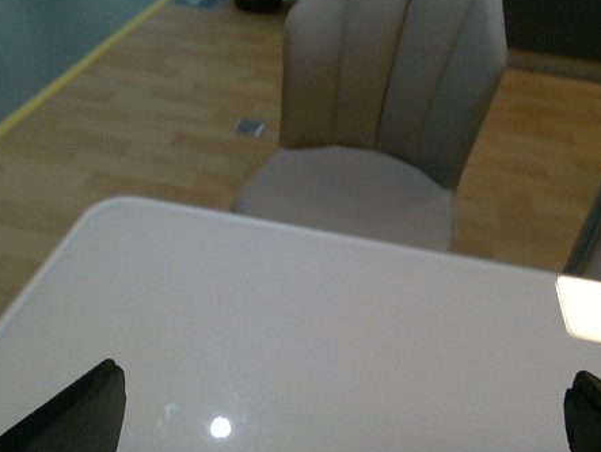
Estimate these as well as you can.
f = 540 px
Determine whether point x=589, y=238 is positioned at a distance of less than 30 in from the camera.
No
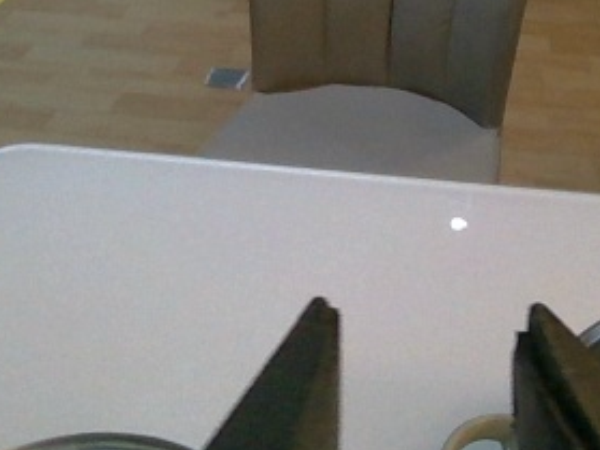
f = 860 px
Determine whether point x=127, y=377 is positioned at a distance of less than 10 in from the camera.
No
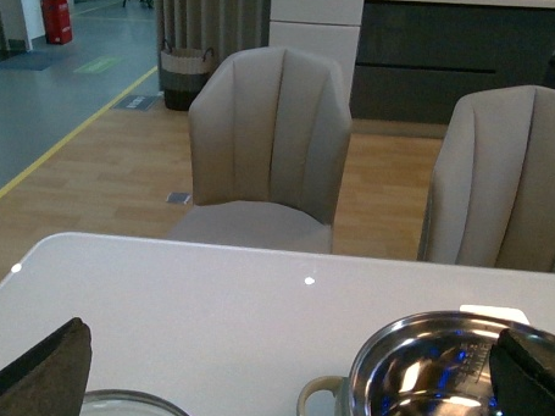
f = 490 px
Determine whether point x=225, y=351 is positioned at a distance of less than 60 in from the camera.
Yes
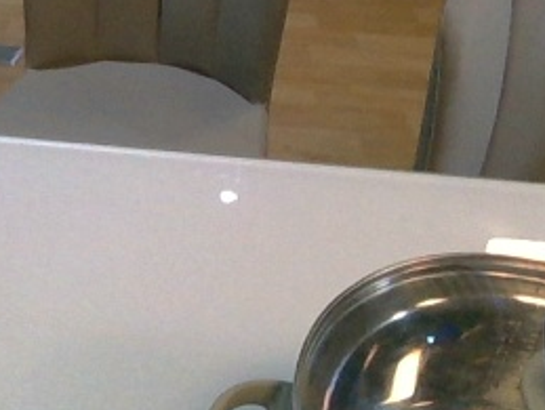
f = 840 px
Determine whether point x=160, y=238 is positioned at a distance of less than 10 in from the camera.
No
